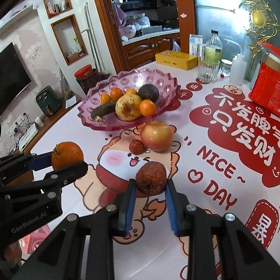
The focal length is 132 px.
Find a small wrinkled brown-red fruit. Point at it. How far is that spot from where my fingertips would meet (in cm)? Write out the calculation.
Where the fingertips would meet: at (151, 184), depth ~ 12.9 cm
Small wrinkled brown-red fruit: at (151, 178), depth ~ 10.6 cm
Forward = object depth - fingertip depth = 10.6 - 12.9 = -2.3 cm
Right of the fingertips ~ -0.1 cm
Down from the fingertips ~ -1.2 cm
Distance = sqrt(forward**2 + right**2 + down**2) = sqrt((-2.3)**2 + (-0.1)**2 + (-1.2)**2) = 2.6 cm
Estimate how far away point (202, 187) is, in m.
0.228
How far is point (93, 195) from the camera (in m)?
0.247
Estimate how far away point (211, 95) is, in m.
0.369
